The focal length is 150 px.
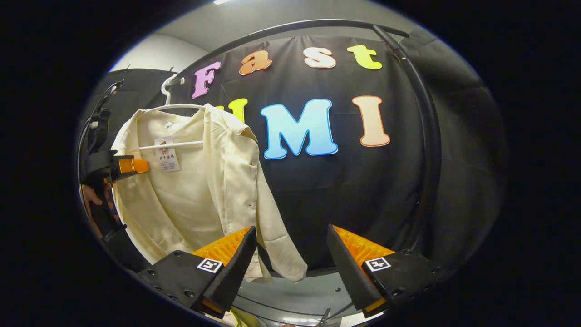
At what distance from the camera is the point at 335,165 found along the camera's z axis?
77.5 centimetres

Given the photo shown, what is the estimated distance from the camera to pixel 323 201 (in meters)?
0.818

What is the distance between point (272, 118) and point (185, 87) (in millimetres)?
957

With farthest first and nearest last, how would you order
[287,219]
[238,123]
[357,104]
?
[287,219] → [357,104] → [238,123]

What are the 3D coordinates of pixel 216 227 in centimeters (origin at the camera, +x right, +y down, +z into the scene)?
(-21.4, 19.6, 34.3)

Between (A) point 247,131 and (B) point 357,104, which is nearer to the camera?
(A) point 247,131

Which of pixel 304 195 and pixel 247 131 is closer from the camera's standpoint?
pixel 247 131

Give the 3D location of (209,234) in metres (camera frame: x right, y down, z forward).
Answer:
(-0.243, 0.224, 0.335)

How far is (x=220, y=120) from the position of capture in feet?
0.878

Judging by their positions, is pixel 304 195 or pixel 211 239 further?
pixel 304 195

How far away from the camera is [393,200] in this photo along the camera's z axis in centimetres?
72.5

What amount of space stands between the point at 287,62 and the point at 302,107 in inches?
15.33

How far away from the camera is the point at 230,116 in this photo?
284 mm

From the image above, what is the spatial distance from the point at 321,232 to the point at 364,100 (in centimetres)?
98.0

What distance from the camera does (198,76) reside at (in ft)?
2.598

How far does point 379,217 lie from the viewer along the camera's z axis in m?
0.764

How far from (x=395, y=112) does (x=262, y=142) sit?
0.828 m

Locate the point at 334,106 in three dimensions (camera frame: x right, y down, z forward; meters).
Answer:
(0.240, -0.384, 0.718)

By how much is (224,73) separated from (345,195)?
125.7 cm

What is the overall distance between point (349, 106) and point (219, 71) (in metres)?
0.982

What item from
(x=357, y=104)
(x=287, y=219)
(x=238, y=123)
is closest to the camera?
(x=238, y=123)

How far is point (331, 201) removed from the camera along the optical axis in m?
0.813

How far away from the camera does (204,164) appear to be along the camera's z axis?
0.900 ft
